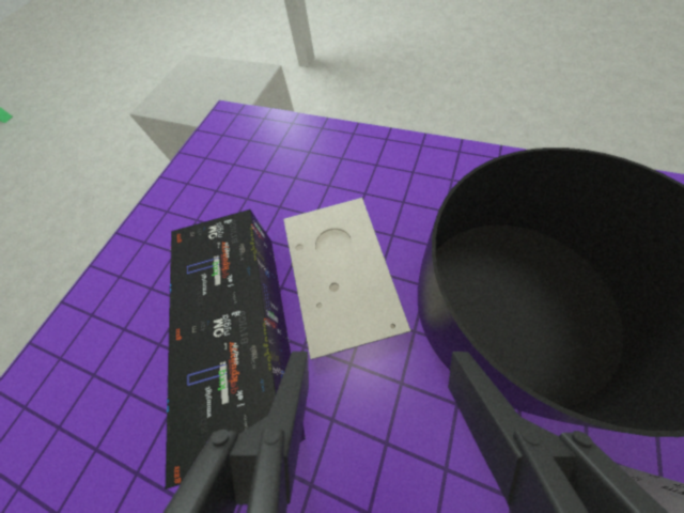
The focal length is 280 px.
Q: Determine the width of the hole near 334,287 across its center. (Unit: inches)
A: 0.5 inches
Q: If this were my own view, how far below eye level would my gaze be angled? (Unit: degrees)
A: 63 degrees
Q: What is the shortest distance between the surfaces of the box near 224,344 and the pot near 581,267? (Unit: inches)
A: 5.5 inches
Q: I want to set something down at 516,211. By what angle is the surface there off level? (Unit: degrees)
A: 86 degrees
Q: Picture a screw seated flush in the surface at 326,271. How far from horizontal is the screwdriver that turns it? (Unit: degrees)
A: 90 degrees
